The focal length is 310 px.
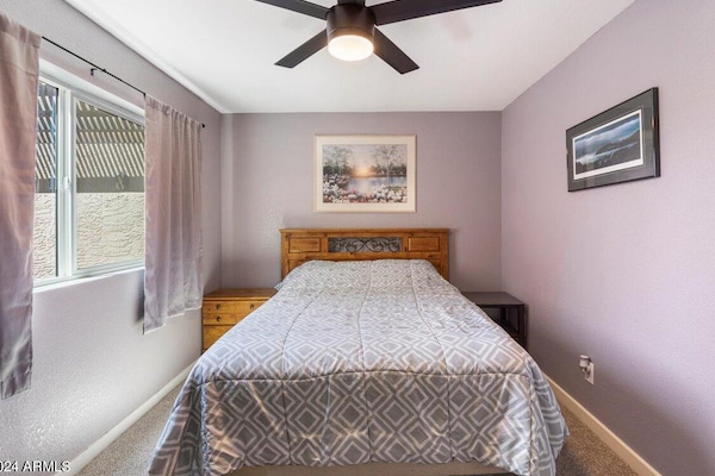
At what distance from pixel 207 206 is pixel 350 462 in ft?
8.78

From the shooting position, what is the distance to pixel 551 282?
2.40 meters

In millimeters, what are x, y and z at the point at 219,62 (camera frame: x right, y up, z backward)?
(-1024, 1315, -2322)

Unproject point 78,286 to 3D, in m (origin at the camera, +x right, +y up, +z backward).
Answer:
(-1.54, -0.26, -1.75)

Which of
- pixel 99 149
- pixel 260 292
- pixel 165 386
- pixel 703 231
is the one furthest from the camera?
pixel 260 292

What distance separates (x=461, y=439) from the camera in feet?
4.23

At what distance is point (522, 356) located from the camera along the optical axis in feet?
4.41

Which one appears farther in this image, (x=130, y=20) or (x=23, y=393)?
(x=130, y=20)

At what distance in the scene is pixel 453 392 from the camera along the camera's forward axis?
130cm

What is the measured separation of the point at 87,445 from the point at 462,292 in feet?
10.1

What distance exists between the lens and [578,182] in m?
2.05

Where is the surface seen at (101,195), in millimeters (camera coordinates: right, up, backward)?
(-1686, 282, -2086)

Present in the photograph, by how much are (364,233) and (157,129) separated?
6.44 feet

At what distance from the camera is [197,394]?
1345mm

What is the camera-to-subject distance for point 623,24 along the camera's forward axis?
5.49 ft

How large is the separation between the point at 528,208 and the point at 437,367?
80.2 inches

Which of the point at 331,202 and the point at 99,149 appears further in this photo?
the point at 331,202

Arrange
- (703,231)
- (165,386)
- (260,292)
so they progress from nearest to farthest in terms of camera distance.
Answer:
(703,231), (165,386), (260,292)

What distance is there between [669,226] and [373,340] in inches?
60.0

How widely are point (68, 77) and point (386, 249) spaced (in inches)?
105

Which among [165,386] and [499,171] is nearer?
[165,386]

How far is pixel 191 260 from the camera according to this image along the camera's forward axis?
2676mm

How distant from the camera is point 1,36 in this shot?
129 centimetres
